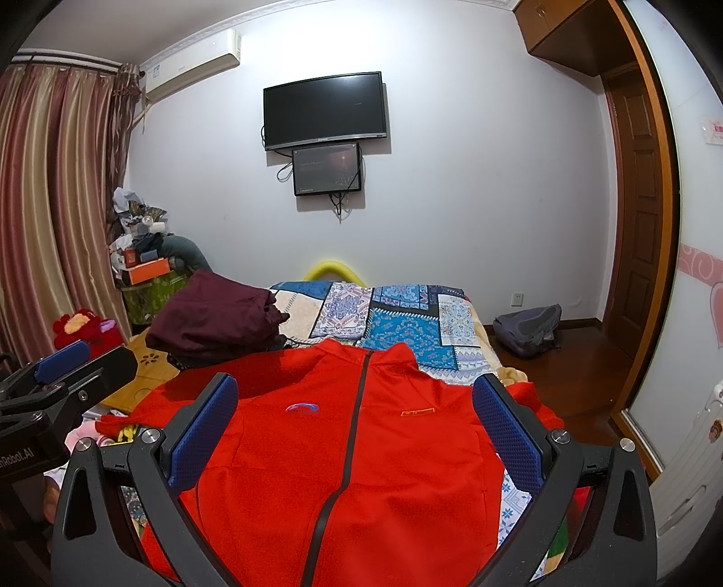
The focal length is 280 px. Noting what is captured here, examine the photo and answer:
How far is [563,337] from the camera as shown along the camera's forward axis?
1.597 m

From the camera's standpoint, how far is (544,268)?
1576 millimetres

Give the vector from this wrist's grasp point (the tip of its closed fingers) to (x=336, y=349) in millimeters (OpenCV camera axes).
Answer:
(-38, 77, 499)

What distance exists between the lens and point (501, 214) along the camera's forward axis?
1.496m

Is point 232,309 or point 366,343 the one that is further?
point 366,343

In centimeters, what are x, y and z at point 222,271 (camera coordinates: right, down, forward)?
(-90.8, -19.9, 178.8)

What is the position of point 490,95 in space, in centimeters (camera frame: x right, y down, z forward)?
(85.3, -126.8, 122.9)

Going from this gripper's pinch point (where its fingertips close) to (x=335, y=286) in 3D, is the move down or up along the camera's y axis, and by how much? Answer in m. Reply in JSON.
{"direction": "up", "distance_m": 0.084}

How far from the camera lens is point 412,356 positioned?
2.004ft

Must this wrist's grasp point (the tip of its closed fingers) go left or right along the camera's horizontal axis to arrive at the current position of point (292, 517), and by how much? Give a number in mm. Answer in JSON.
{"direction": "left", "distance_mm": 64}

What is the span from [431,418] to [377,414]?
9.3cm

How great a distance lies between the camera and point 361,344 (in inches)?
29.18

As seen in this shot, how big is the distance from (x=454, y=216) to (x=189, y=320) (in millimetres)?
1504

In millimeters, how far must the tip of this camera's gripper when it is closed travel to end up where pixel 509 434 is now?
75

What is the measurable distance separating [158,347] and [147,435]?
1.696 feet

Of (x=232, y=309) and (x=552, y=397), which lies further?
(x=552, y=397)

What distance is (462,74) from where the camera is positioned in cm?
120.0

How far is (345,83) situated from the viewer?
125.1cm

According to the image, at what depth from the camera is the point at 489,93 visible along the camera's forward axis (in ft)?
4.019

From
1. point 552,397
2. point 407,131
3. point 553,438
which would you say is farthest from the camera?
point 407,131

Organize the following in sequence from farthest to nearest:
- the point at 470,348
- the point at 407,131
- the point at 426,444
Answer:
1. the point at 407,131
2. the point at 470,348
3. the point at 426,444

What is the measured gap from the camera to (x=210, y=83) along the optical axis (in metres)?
1.320

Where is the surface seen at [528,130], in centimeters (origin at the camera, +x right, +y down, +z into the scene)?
(112.4, -107.8, 127.2)

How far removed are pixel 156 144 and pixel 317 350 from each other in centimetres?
209.9

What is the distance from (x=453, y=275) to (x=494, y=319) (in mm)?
381

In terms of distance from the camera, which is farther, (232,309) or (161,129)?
(161,129)

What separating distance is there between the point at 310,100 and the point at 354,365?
4.931ft
